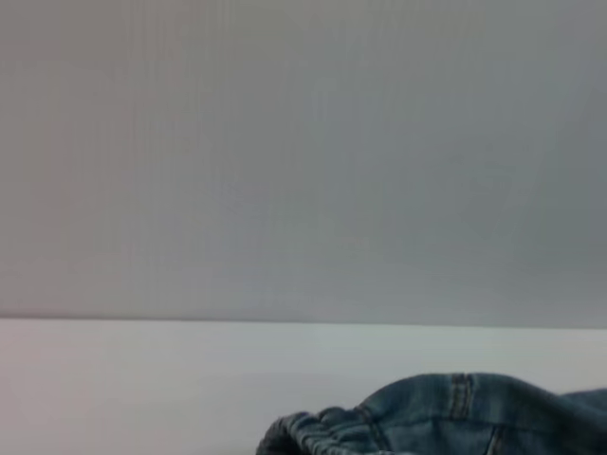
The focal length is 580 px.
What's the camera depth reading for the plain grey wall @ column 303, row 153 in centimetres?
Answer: 37.6
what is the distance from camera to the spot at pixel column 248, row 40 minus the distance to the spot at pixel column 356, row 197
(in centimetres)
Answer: -6.9
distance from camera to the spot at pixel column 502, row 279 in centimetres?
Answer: 45.6
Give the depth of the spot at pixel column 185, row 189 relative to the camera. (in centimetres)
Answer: 38.3
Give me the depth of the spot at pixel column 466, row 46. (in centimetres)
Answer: 34.5
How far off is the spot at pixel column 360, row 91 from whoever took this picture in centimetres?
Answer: 35.5
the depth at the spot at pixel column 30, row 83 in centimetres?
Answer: 33.6
